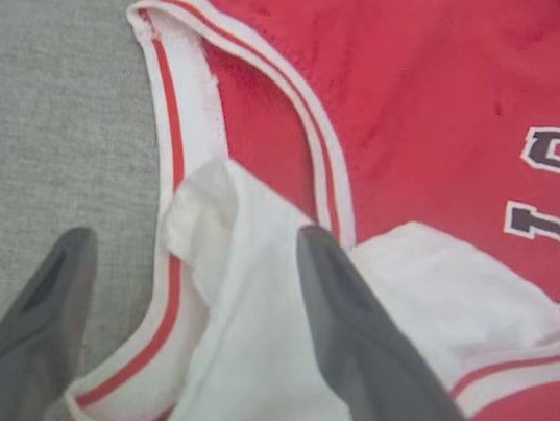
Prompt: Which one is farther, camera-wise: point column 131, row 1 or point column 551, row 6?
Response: point column 551, row 6

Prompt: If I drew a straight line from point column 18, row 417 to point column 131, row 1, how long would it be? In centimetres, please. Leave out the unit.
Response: 16.9

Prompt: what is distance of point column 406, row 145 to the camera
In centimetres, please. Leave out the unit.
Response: 20.4

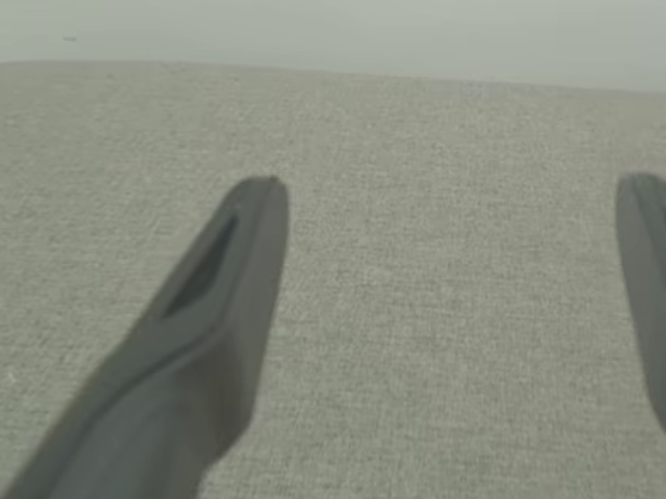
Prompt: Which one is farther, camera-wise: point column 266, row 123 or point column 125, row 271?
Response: point column 266, row 123

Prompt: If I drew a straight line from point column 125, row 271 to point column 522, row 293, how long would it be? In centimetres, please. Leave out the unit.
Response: 15.0

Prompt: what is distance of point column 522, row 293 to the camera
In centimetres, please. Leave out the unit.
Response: 31.3

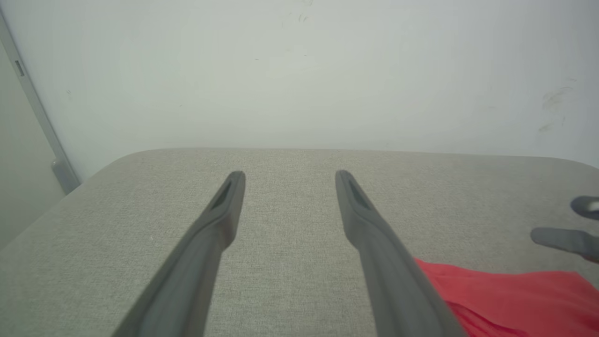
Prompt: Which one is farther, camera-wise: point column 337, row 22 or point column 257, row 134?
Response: point column 257, row 134

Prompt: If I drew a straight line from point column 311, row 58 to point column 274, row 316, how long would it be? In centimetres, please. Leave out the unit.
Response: 53.1

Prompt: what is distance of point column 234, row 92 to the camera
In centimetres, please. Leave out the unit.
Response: 60.3

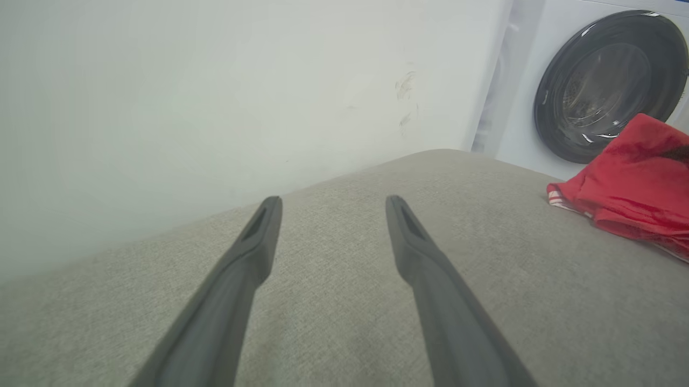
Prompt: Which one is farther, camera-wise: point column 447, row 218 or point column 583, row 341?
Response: point column 447, row 218

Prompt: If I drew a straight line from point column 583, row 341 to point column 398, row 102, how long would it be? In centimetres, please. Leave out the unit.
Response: 60.0

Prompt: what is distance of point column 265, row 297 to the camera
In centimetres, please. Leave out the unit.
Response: 18.7

